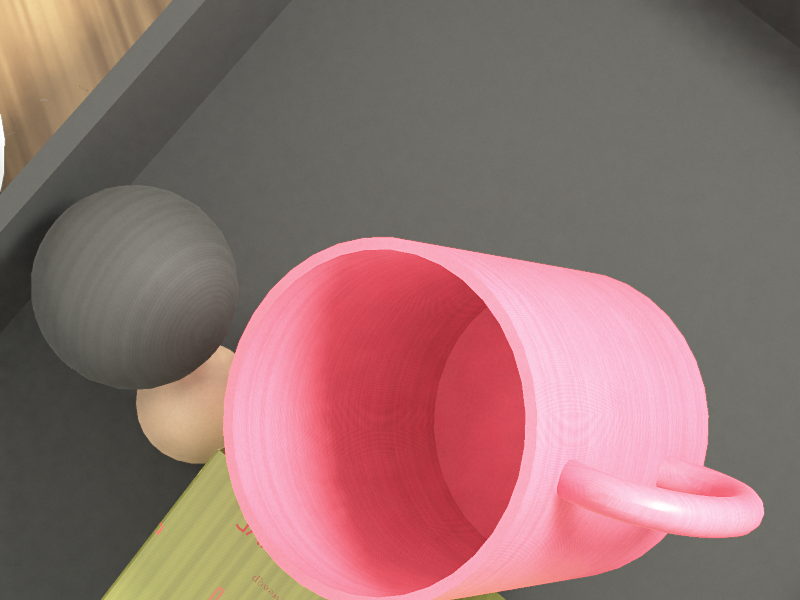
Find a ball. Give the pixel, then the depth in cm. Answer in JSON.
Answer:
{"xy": [134, 287], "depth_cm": 49.7}

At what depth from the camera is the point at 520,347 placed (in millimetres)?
400

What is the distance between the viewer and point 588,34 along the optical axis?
602 mm

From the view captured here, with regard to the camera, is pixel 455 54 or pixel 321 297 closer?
pixel 321 297

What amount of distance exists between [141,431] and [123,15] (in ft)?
0.486

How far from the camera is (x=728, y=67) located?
600 mm

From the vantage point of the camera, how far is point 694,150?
59.5cm

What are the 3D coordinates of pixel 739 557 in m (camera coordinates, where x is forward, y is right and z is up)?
(0.570, 0.113, -0.085)

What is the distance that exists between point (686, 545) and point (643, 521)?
177 mm

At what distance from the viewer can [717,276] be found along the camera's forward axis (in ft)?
1.926

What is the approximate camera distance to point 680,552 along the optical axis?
1.872 ft

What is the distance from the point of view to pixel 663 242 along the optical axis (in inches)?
23.19

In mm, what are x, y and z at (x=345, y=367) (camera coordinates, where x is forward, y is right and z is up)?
(483, -15, -19)

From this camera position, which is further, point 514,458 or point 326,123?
point 326,123

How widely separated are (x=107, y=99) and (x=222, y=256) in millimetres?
60

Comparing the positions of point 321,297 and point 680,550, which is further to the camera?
point 680,550

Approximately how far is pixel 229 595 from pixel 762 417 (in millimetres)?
198

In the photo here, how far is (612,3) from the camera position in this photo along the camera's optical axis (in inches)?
23.79
